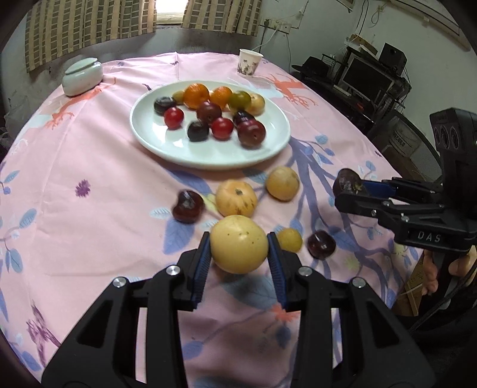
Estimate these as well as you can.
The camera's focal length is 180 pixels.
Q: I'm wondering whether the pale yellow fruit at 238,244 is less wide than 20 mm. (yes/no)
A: no
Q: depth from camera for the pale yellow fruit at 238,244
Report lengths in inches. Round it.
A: That's 4 in.
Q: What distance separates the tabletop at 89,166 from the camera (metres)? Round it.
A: It's 0.19 m away.
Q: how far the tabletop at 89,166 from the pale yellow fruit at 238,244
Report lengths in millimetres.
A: Roughly 234 mm in a straight line.
